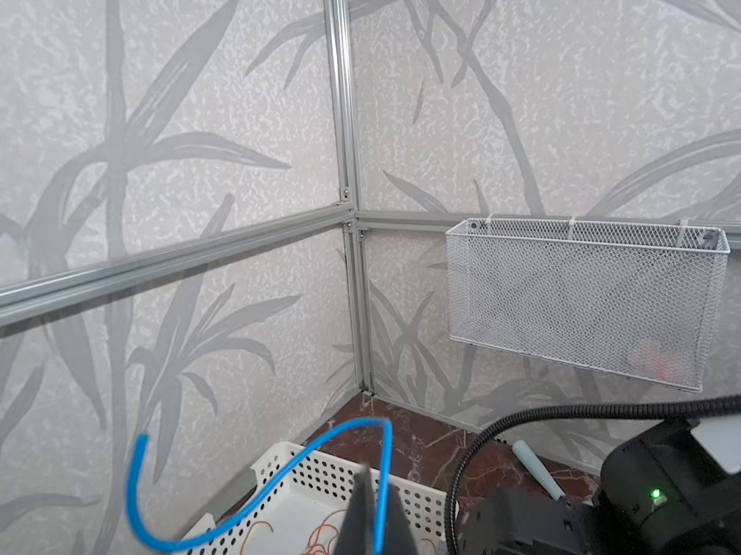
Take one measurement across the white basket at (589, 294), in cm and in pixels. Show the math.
Actual span ~ 20.0 cm
Edges: (566, 363), (591, 221)
Span in pixels = sqrt((591 - 566)**2 + (363 - 221)**2) = 144 px
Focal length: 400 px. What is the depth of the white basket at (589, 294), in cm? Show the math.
Depth = focal length * actual span / span in pixels = 400 * 20.0 / 144 = 55.6 cm
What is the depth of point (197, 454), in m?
0.621
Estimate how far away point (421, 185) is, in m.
0.761
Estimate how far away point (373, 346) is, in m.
0.941
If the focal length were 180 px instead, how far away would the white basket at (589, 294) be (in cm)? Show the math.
Depth = focal length * actual span / span in pixels = 180 * 20.0 / 144 = 25.0 cm
